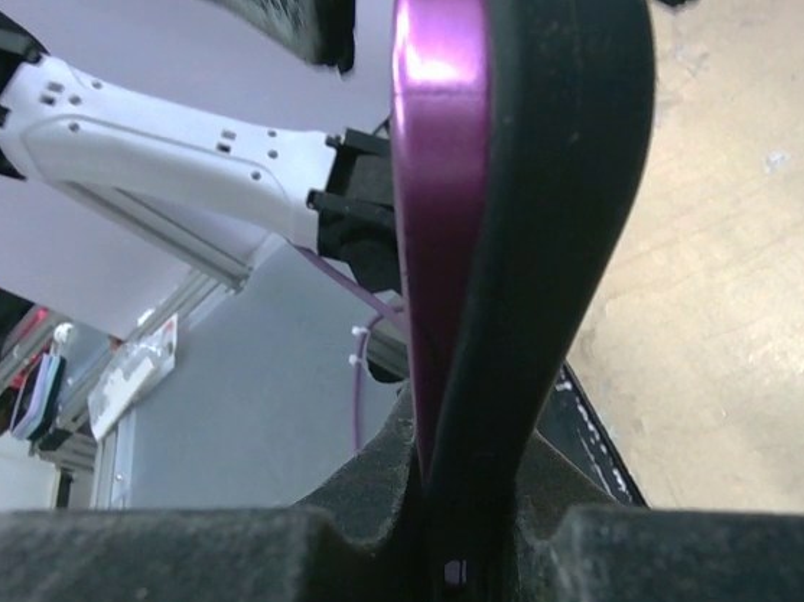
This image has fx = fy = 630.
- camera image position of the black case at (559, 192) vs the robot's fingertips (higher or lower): Higher.
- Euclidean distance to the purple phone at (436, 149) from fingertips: 4.1 inches.
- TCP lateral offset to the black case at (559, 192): 0.3 inches right.
